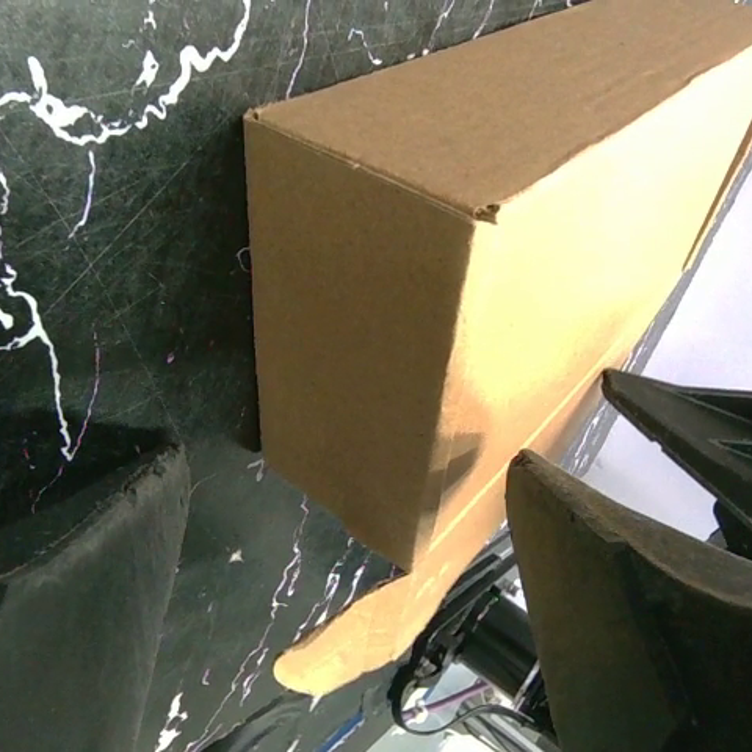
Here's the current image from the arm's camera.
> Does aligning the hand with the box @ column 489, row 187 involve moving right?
yes
